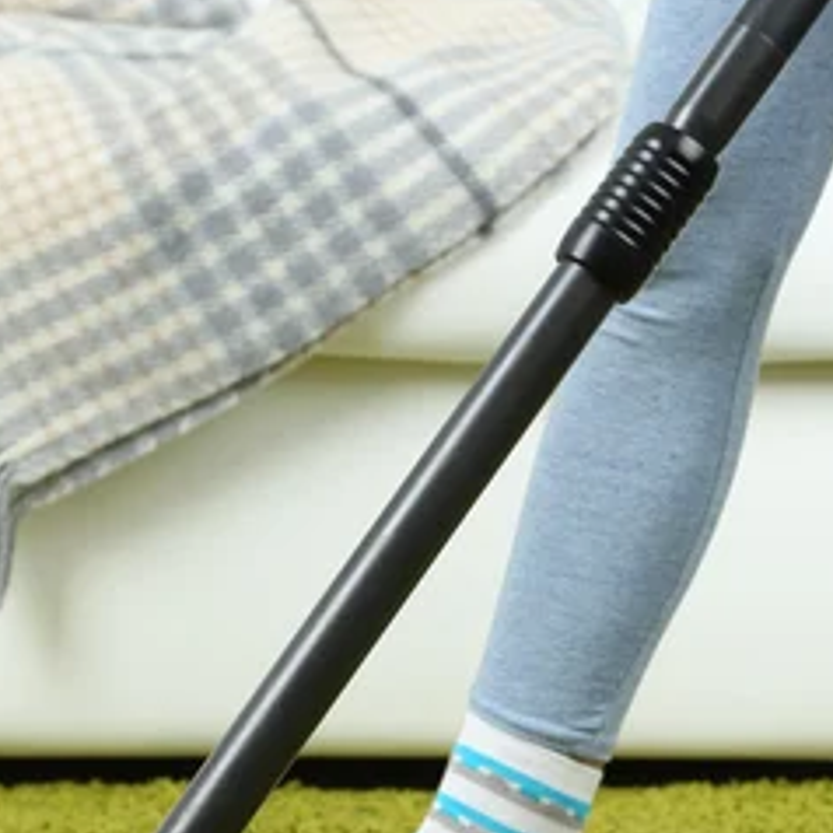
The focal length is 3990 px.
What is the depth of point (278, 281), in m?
3.140
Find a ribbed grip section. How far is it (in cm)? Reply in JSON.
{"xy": [642, 208], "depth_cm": 223.6}
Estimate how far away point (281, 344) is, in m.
3.135
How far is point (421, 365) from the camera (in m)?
3.212
